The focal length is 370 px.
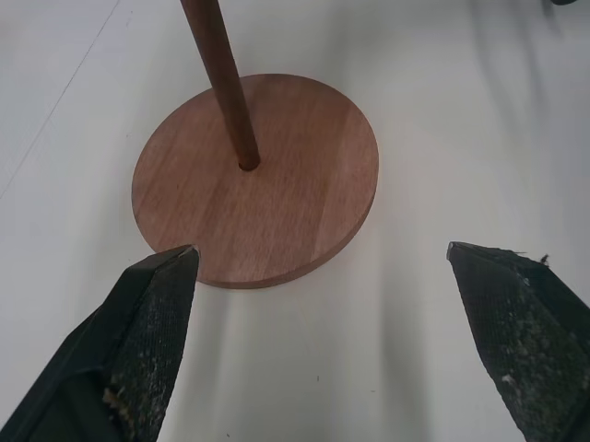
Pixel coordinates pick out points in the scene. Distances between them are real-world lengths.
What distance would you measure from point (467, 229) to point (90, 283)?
199mm

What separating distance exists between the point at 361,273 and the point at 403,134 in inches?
3.52

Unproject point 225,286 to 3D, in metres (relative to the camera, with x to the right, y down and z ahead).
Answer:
(-0.035, 0.032, 0.182)

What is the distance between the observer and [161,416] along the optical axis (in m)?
0.075

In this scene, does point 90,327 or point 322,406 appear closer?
point 90,327

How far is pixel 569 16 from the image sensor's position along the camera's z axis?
0.235 metres

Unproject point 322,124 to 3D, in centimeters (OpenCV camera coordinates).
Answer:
(1.6, -5.7, 21.2)

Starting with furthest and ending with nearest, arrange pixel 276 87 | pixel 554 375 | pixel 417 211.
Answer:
pixel 276 87 → pixel 417 211 → pixel 554 375

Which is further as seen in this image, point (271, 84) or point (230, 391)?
point (271, 84)

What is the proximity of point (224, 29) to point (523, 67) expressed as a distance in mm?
191

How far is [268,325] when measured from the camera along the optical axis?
0.567 feet

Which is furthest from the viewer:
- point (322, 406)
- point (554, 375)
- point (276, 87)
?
point (276, 87)

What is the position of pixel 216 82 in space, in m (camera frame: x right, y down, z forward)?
(-0.032, -0.058, 0.149)

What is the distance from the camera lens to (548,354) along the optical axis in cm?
6.3

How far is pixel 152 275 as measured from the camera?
75 mm

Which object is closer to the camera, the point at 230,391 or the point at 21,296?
the point at 230,391

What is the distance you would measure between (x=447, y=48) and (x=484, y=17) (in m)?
0.040

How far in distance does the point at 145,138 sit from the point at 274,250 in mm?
127

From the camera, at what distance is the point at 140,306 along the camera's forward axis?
0.221 ft

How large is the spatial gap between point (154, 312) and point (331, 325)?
0.110 meters

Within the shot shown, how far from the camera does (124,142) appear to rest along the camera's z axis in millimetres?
239

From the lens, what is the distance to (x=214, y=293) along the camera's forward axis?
0.602ft

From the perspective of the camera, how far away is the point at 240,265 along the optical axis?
17.8 cm
